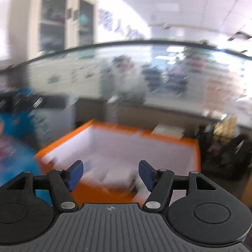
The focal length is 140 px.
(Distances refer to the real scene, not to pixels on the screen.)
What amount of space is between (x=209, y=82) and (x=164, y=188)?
0.412 m

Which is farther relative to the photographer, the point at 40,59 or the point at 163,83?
the point at 40,59

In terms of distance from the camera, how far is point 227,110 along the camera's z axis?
36.9 cm

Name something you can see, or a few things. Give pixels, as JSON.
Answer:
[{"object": "black mesh basket", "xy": [227, 152]}]

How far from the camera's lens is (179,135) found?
16.49 inches

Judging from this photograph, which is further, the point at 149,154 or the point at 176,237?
the point at 149,154

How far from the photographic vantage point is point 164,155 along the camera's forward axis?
0.347m

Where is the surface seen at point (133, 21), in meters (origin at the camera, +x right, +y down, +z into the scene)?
(0.275, -2.599, 2.940)

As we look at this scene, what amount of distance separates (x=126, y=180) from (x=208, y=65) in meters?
0.396

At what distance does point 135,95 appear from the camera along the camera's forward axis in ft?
1.607

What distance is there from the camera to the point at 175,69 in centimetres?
40.3

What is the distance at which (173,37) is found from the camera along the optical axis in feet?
12.459

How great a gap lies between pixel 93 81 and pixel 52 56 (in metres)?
0.280

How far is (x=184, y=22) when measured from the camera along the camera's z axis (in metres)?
3.236

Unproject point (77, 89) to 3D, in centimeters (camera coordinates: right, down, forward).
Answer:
(-20.9, -15.9, 59.2)

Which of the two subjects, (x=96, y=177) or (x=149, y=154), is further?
(x=149, y=154)

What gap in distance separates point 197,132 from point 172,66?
0.682 feet

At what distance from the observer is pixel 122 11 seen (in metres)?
2.391
